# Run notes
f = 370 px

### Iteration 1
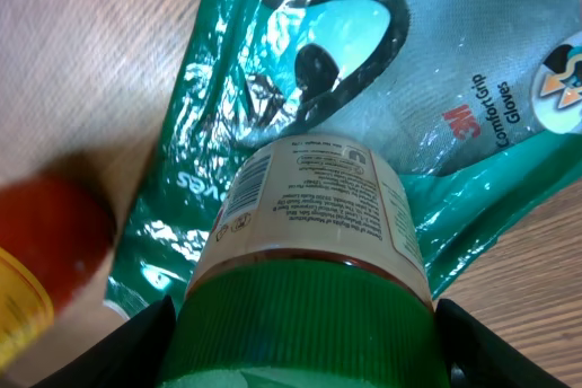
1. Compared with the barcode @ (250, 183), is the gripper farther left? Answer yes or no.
No

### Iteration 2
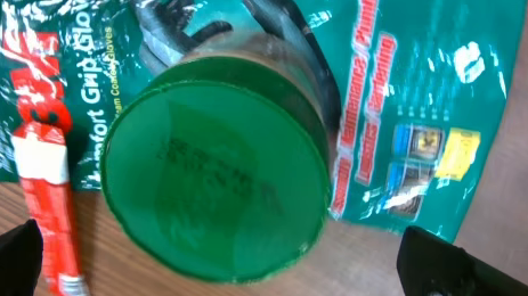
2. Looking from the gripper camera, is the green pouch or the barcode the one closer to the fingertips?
The green pouch
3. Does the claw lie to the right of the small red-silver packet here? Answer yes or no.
Yes
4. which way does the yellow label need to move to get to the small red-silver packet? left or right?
Left
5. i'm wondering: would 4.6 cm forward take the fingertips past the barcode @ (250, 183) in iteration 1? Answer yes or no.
Yes
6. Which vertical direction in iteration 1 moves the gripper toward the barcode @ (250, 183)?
Up
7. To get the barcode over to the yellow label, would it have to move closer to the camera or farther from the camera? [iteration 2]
Closer
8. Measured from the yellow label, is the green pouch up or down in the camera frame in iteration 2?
Up
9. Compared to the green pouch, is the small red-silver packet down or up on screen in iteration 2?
Down
